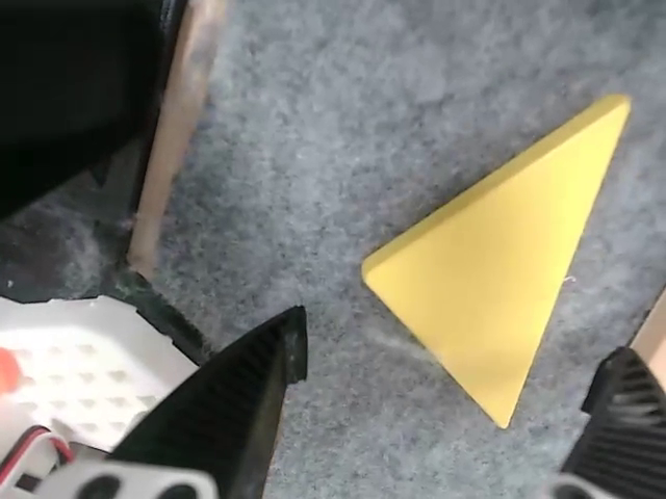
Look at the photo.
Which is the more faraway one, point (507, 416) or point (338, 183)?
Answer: point (507, 416)
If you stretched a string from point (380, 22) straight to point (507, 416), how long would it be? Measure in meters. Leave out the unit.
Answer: 0.115
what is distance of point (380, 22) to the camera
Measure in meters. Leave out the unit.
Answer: 0.099
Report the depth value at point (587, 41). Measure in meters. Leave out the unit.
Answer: 0.103
